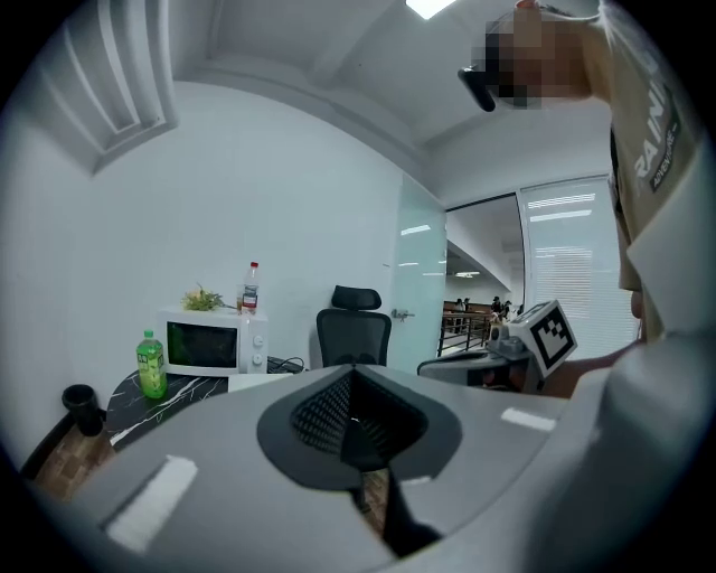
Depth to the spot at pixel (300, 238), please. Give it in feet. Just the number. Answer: 3.5
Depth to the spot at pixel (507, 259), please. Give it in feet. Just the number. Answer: 15.4
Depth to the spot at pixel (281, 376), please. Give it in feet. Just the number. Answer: 1.9
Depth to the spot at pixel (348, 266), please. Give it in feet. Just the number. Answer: 4.1
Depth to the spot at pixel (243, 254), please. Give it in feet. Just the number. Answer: 2.8
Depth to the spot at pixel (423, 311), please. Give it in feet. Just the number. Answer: 5.7
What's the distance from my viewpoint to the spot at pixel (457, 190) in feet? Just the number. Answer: 6.1
